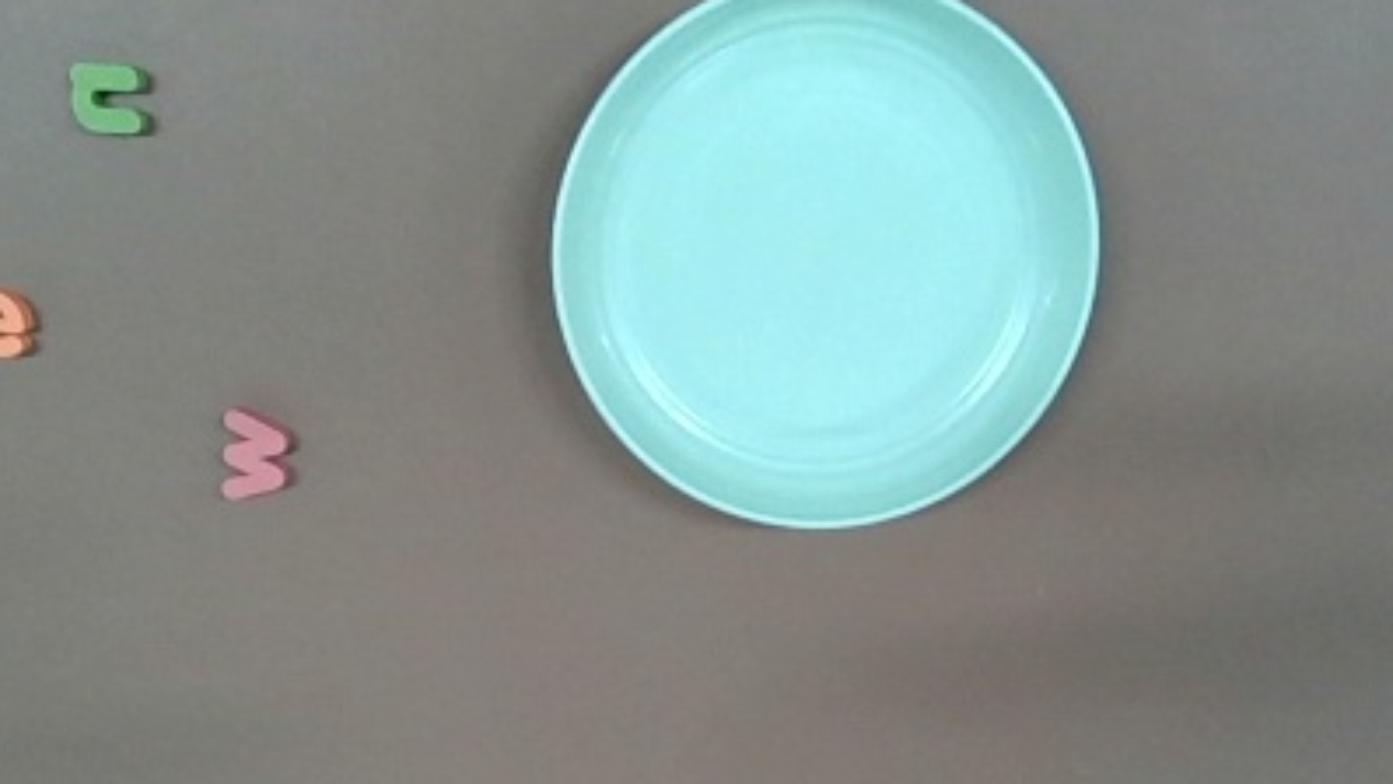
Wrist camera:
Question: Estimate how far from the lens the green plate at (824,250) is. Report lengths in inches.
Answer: 19.9 inches

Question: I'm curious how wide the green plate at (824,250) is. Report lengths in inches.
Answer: 7.8 inches

